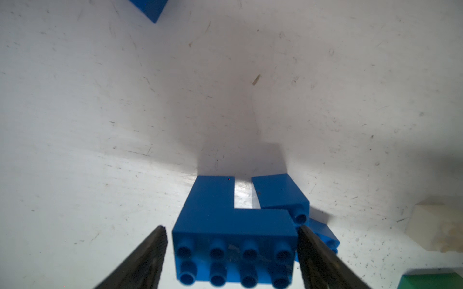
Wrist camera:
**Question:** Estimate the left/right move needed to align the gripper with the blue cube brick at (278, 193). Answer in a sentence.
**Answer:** That's 33 millimeters right.

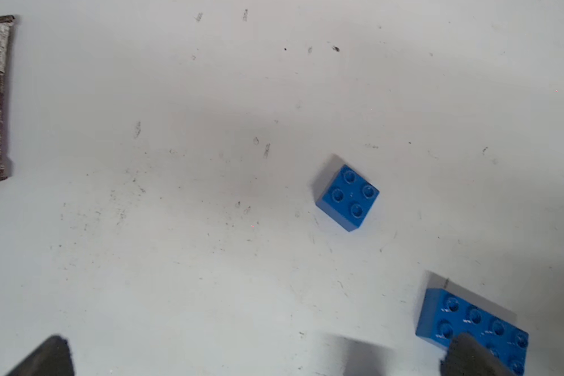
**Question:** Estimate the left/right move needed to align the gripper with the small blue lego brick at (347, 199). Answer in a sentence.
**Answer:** That's 64 millimeters right.

